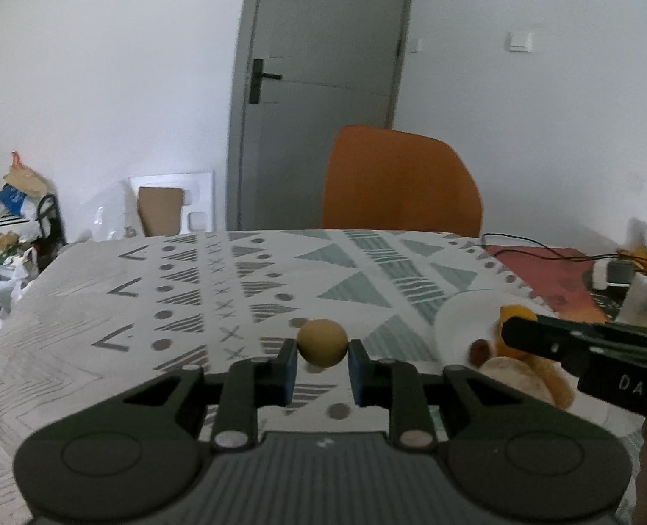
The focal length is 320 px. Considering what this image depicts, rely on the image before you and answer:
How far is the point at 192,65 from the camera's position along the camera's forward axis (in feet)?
4.026

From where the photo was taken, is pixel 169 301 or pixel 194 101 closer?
pixel 169 301

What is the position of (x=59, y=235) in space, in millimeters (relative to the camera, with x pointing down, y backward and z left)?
(-168, -1313, 1495)

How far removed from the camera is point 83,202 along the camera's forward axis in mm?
1341

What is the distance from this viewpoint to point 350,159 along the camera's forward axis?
0.704 metres

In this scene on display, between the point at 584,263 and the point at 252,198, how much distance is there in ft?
5.041

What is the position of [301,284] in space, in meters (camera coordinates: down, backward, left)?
(0.025, -0.361, 0.026)

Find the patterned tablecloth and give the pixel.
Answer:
[201,286]

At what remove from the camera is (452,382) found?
0.276 feet

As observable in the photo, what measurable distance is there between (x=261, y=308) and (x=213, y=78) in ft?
4.779

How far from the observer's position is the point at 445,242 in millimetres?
537

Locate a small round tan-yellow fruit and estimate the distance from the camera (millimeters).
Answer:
(323, 343), 132 millimeters

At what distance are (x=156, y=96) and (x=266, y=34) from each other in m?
0.623

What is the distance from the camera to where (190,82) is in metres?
1.268

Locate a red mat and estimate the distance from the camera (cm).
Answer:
(544, 277), 49.3 cm

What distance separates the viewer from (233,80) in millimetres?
1327

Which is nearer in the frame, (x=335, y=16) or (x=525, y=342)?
(x=525, y=342)

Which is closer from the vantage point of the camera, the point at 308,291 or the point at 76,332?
the point at 76,332

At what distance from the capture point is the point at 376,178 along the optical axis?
75.5 cm

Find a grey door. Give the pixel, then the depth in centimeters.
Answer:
[319, 95], 149.7 centimeters

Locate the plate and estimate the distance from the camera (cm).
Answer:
(463, 324), 29.5 cm

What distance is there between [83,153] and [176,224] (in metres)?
0.687

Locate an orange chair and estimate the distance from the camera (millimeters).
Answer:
(400, 184), 810 millimeters
